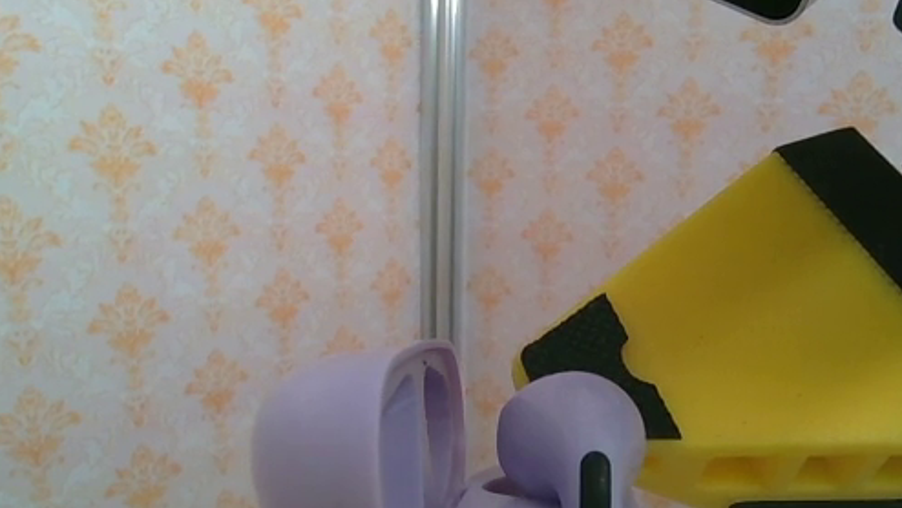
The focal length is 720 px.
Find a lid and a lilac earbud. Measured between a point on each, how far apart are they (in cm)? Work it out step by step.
Lid: pixel (358, 446), depth: about 6.5 cm
Lilac earbud: pixel (568, 428), depth: about 6.8 cm
Offset in the image plane: about 1.9 cm
Depth offset = 6.8 - 6.5 = 0.3 cm
Straight-line distance = sqrt(offset in the image plane^2 + depth offset^2) = sqrt(1.9^2 + 0.3^2) = 1.9 cm
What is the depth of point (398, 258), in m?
0.768
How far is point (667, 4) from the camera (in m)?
0.647
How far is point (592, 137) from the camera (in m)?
0.702
